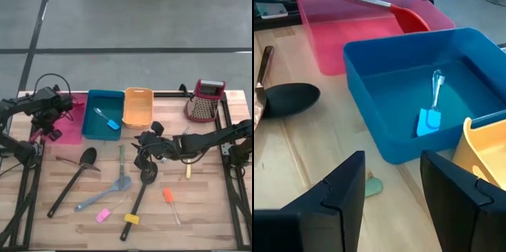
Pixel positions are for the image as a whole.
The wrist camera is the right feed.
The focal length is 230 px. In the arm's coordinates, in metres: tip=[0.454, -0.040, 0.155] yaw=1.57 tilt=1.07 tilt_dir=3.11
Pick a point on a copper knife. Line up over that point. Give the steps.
Copper knife: pixel (256, 96)
Going straight down, the gripper lands at: (376, 246)
Offset right in the picture ≈ -0.167 m
Offset up in the picture ≈ 0.175 m
Picture right, in the arm's axes = (cos(yaw), sin(yaw)) = (cos(1.57), sin(1.57)) = (0.001, 1.000)
Picture up, in the arm's axes = (-sin(yaw), cos(yaw)) = (-1.000, 0.001)
Move = offset right × picture right + offset up × picture up = -0.167 × (0.001, 1.000) + 0.175 × (-1.000, 0.001) = (-0.175, -0.167) m
Goal = tip + move = (0.454, -0.040) + (-0.175, -0.167) = (0.279, -0.207) m
Length of the move = √((-0.175)² + (-0.167)²) = 0.242 m
Already lined up (within 0.02 m)? 0.242 ≥ 0.02, so no
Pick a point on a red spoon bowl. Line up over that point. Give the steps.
Red spoon bowl: pixel (411, 20)
Going straight down, the gripper lands at: (376, 246)
Offset right in the picture ≈ 0.068 m
Offset up in the picture ≈ 0.412 m
Picture right, in the arm's axes = (cos(yaw), sin(yaw)) = (cos(1.57), sin(1.57)) = (0.001, 1.000)
Picture up, in the arm's axes = (-sin(yaw), cos(yaw)) = (-1.000, 0.001)
Move = offset right × picture right + offset up × picture up = 0.068 × (0.001, 1.000) + 0.412 × (-1.000, 0.001) = (-0.412, 0.068) m
Goal = tip + move = (0.454, -0.040) + (-0.412, 0.068) = (0.042, 0.028) m
Length of the move = √((-0.412)² + 0.068²) = 0.418 m
Already lined up (within 0.02 m)? 0.418 ≥ 0.02, so no
